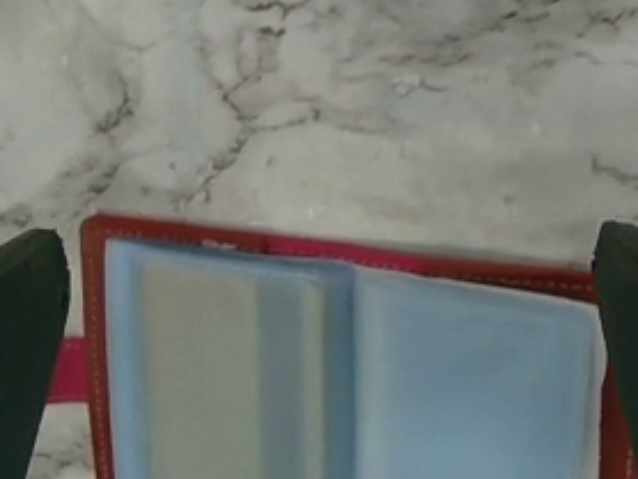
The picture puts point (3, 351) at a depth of 0.126 m.
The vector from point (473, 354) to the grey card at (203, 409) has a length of 0.082 m.
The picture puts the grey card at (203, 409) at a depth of 0.262 m.
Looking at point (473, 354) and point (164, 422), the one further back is point (164, 422).
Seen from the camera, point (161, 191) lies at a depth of 0.256 m.
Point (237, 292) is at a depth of 0.246 m.
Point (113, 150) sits 0.257 m from the camera.
